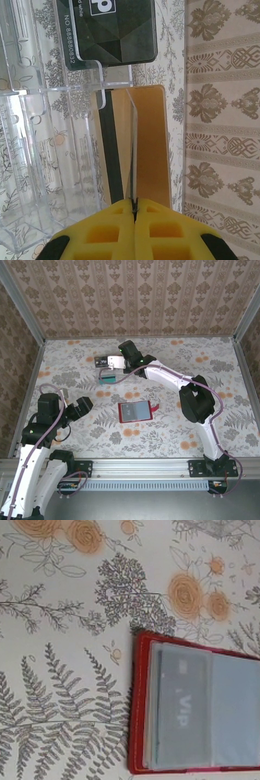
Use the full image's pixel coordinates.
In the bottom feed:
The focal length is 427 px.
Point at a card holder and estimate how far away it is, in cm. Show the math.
Pixel: (198, 705)
Edges: (221, 769), (228, 650)
Size in the image = √((228 - 221)² + (769 - 650)²) = 119 px
Real size ≈ 10.2 cm
Depth = focal length · real size / size in the image = 427 · 10.2 / 119 = 36.6 cm
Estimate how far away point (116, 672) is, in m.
0.313
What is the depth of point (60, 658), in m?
0.288
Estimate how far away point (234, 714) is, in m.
0.364
